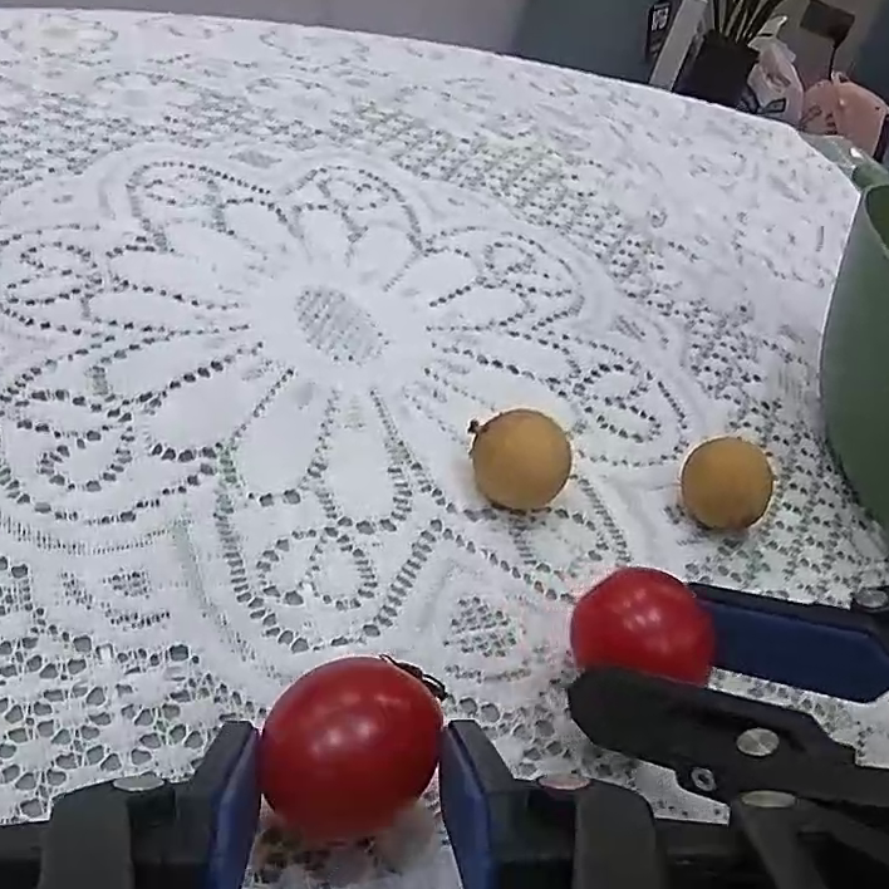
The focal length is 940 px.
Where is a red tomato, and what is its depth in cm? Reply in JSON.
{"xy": [352, 740], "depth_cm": 14.5}
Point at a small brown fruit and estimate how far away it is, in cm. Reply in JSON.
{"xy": [519, 451], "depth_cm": 23.3}
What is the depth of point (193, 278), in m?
0.283
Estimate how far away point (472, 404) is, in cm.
27.3
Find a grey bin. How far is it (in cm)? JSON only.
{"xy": [603, 4], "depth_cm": 131.0}
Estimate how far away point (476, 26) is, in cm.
150.9
